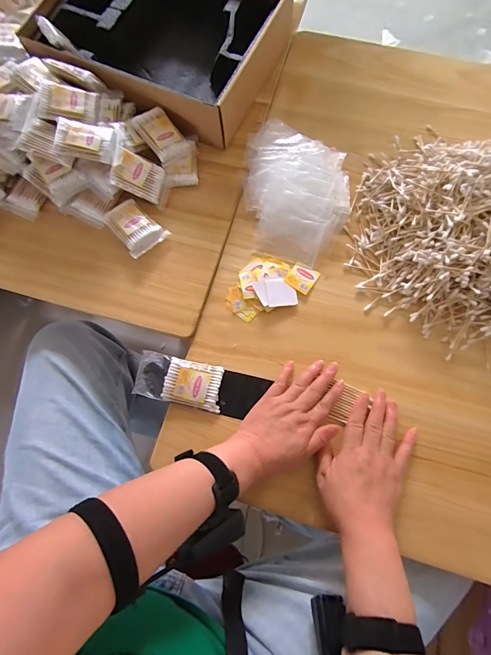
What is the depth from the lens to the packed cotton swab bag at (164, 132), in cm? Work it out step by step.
Edge pixels: (142, 113), (179, 155)
Actual span parallel to the image plane ≈ 8.6 cm
Span in pixels = √((179 - 142)² + (155 - 113)²) = 56 px
Focal length ≈ 350 px
Depth = focal length × actual span / span in pixels = 350 × 8.6 / 56 = 53.8 cm
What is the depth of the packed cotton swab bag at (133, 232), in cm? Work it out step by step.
Edge pixels: (117, 205), (152, 248)
Actual span parallel to the image plane ≈ 8.4 cm
Span in pixels = √((152 - 117)² + (248 - 205)²) = 55 px
Depth = focal length × actual span / span in pixels = 350 × 8.4 / 55 = 53.5 cm
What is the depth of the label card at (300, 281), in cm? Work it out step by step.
Edge pixels: (290, 269), (313, 286)
Actual span parallel to the image plane ≈ 4.3 cm
Span in pixels = √((313 - 290)² + (286 - 269)²) = 29 px
Depth = focal length × actual span / span in pixels = 350 × 4.3 / 29 = 51.9 cm
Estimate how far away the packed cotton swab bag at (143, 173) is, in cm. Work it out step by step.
Edge pixels: (112, 163), (169, 190)
Actual span parallel to the image plane ≈ 9.4 cm
Span in pixels = √((169 - 112)² + (190 - 163)²) = 63 px
Depth = focal length × actual span / span in pixels = 350 × 9.4 / 63 = 52.2 cm
